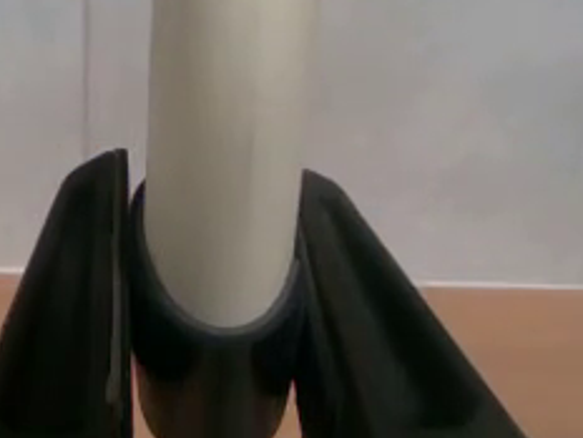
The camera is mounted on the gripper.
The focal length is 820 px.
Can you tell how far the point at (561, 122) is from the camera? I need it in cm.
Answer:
72.5 centimetres.
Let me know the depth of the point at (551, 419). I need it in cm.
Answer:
67.0 centimetres.
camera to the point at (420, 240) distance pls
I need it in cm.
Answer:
77.3 centimetres.
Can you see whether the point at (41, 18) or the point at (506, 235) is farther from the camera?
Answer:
The point at (506, 235).
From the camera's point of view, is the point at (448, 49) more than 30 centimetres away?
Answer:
Yes.
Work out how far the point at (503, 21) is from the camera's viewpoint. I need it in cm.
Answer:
66.3 centimetres.
